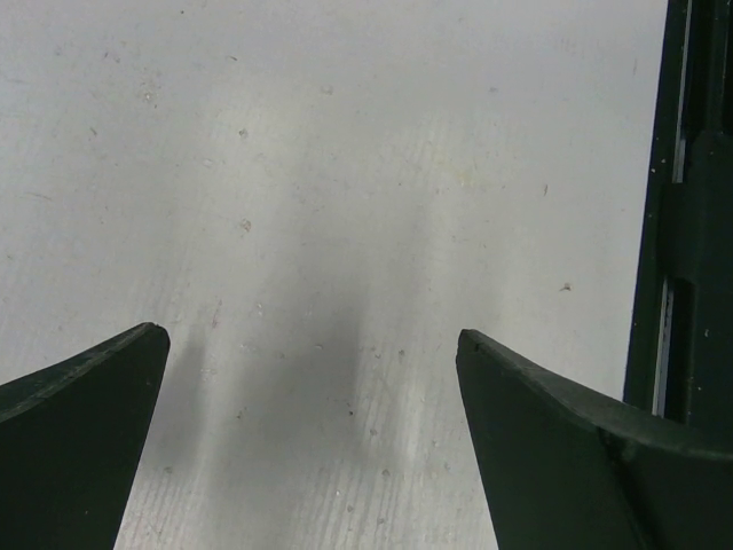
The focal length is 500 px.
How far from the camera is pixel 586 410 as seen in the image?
0.088 m

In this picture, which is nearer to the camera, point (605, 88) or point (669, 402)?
point (669, 402)

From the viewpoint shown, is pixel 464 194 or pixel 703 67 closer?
pixel 464 194

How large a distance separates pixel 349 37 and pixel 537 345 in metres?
0.175

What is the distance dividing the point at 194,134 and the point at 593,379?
0.716ft

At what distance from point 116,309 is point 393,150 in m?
0.144

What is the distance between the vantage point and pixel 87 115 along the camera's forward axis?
0.208 meters

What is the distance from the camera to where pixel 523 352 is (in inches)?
9.32

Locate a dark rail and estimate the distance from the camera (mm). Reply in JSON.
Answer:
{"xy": [725, 228], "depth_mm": 279}

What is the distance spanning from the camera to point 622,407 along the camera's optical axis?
0.092m

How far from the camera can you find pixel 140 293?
199 mm

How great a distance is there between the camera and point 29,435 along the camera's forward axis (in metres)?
0.078

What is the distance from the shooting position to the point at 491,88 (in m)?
0.261

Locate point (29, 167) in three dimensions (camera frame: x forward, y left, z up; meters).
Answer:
(0.197, 0.143, 0.045)

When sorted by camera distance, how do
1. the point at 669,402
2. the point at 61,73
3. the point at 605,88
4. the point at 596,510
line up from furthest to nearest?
1. the point at 605,88
2. the point at 669,402
3. the point at 61,73
4. the point at 596,510

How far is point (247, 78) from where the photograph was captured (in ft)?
0.752

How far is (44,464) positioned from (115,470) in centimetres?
3.1

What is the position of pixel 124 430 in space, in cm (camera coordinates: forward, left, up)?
(11.5, 5.9, -3.8)
